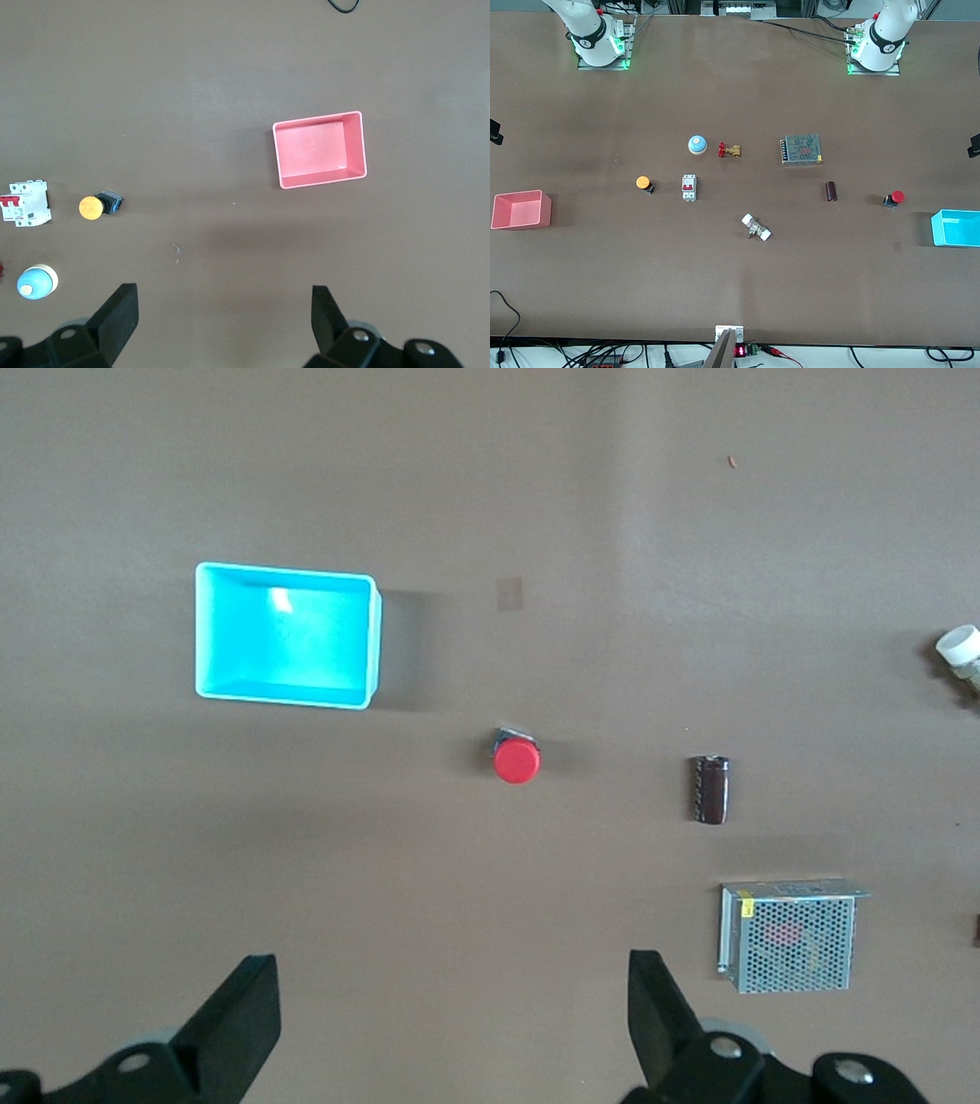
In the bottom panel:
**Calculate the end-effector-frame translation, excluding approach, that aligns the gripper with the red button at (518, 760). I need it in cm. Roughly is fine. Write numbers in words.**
Right by three centimetres; up by two centimetres.

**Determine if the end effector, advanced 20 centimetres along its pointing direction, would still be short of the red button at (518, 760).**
Yes.

